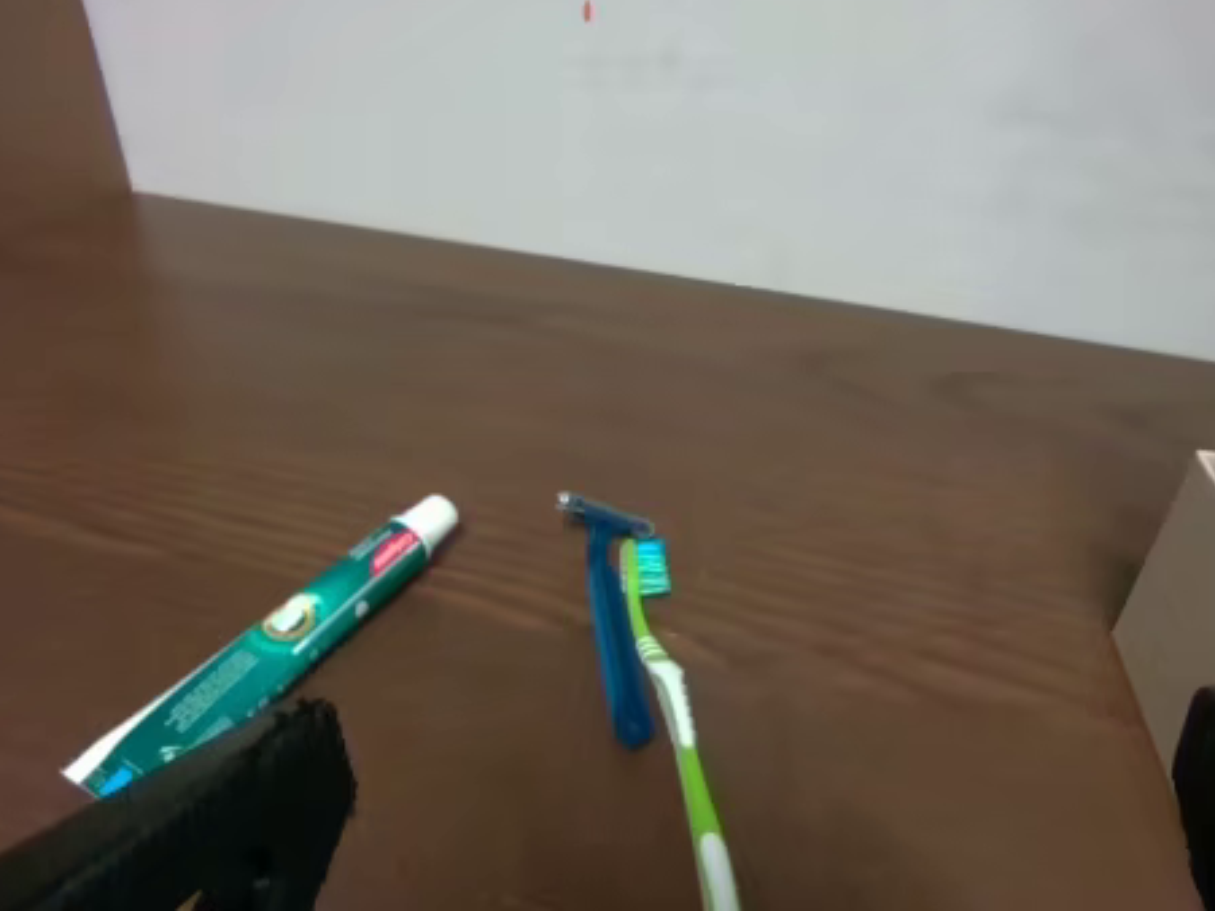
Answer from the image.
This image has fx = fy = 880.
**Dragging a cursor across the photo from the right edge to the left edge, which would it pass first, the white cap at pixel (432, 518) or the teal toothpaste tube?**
the white cap

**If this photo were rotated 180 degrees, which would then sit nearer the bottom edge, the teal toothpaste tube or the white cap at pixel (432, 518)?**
the white cap

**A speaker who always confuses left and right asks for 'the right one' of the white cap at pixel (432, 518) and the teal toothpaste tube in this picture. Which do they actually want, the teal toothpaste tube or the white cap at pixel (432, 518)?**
the teal toothpaste tube

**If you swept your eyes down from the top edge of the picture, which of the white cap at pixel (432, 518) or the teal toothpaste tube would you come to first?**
the white cap

